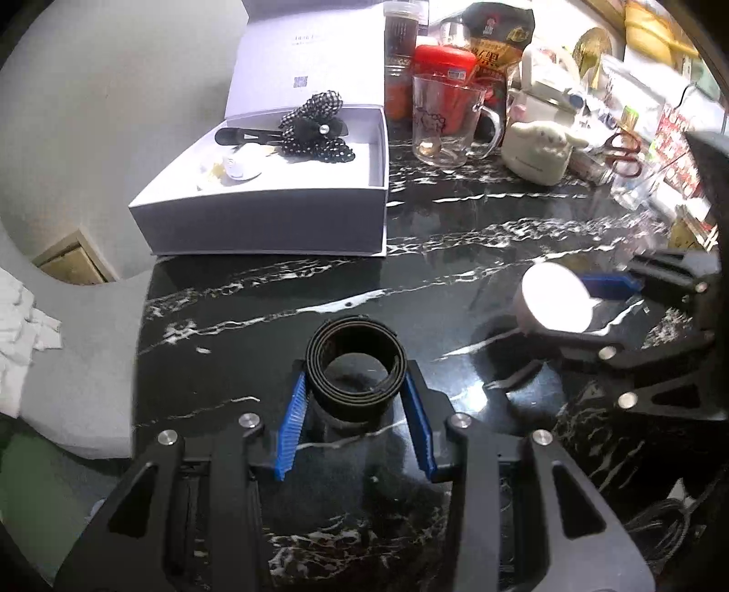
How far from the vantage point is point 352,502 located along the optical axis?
0.110m

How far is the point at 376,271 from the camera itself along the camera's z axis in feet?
0.672

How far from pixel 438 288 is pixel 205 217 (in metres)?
0.184

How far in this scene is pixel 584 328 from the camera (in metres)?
0.117

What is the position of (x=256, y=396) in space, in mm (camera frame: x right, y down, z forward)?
(-57, 60, 146)

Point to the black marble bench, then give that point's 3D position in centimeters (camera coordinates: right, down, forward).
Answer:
(456,255), at (8.1, -2.9, 21.5)

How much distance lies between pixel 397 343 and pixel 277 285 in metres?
0.114

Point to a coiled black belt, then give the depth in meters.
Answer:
[356, 371], 0.157 meters

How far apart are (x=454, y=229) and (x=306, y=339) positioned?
16.1cm

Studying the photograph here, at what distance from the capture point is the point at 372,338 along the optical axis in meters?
0.123

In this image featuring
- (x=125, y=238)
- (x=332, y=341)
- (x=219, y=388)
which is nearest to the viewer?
(x=332, y=341)

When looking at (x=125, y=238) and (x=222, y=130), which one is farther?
(x=125, y=238)

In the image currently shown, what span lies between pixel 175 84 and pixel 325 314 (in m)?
0.579

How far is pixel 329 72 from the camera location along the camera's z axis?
296 millimetres

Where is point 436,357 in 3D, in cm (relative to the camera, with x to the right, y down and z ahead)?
(4.8, 3.9, 16.1)

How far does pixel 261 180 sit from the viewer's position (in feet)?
0.959

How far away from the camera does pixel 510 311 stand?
180 mm

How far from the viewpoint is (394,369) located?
10.9 cm

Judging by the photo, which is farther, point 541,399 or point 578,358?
point 541,399
